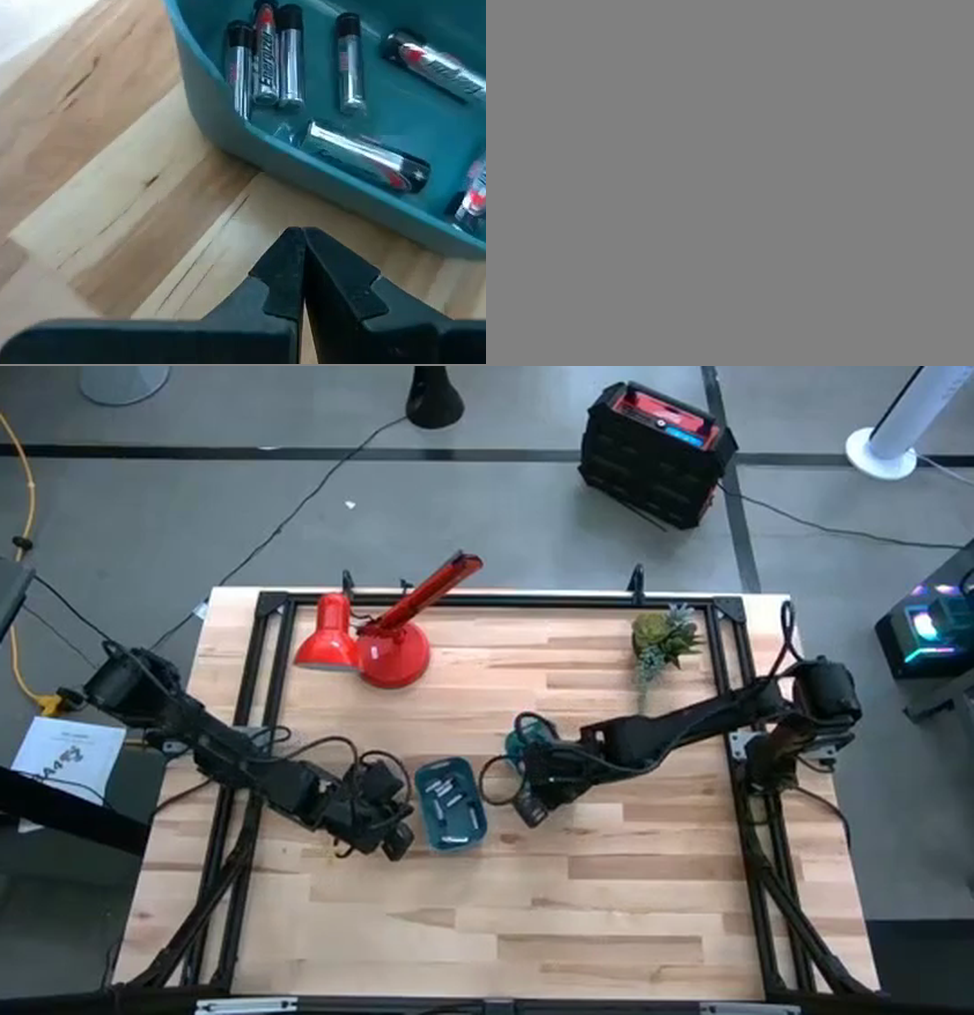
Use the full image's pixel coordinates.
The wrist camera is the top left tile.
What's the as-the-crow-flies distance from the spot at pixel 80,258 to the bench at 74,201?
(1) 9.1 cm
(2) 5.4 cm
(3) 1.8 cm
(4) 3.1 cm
(3)
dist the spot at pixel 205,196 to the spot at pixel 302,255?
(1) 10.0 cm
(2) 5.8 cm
(2)
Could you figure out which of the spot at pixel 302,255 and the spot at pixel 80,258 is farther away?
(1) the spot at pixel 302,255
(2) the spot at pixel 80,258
(2)
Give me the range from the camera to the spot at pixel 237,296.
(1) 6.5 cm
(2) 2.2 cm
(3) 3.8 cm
(1)
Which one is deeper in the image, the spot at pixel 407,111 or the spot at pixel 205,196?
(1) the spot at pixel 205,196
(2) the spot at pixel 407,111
(2)
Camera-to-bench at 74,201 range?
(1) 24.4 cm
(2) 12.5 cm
(2)
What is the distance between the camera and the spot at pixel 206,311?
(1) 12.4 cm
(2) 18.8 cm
(1)
